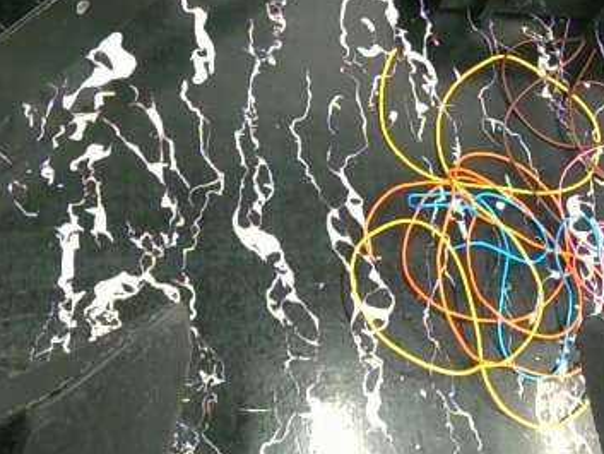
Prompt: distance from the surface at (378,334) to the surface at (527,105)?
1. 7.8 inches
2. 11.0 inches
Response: 1

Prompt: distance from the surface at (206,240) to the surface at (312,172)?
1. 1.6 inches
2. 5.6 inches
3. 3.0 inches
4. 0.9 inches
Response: 3

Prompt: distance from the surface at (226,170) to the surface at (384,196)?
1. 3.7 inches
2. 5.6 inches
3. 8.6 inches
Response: 1

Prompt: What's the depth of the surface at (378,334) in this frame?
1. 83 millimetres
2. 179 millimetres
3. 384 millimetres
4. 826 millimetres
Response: 3

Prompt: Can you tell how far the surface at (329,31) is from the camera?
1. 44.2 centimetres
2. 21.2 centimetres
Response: 1

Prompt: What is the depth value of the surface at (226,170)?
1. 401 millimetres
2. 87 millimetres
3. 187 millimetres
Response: 1

